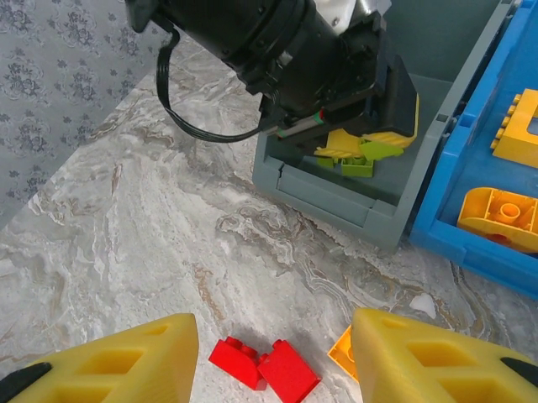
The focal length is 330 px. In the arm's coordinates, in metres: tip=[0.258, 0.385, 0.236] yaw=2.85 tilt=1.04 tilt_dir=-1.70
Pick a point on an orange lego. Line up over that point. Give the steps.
Orange lego: at (343, 352)
Spot straight below the gripper: (344, 381)
Offset right in the image ≈ 0.003 m
Offset up in the image ≈ 0.020 m
Image right, in the arm's axes = (cos(yaw), sin(yaw)) = (cos(2.85), sin(2.85)) = (-0.958, 0.287)
Image up, in the arm's axes = (-sin(yaw), cos(yaw)) = (-0.287, -0.958)
Move = offset right · image right + offset up · image up = 0.003 · (-0.958, 0.287) + 0.020 · (-0.287, -0.958) = (-0.009, -0.018) m
Goal = tip + move = (0.258, 0.385) + (-0.009, -0.018) = (0.249, 0.367) m
Distance to move = √((-0.009)² + (-0.018)²) = 0.02012 m
Lined up before the move (within 0.02 m)? 0.02012 ≥ 0.02, so no
